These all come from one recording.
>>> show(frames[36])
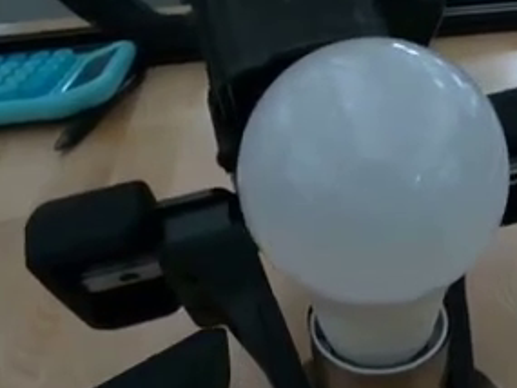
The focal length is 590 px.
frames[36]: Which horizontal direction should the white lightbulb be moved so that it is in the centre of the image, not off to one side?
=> left
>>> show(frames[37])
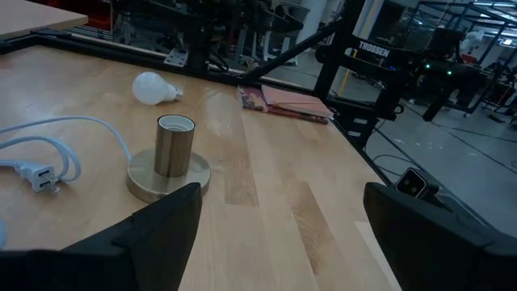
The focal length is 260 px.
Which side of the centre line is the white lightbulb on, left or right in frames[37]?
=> left
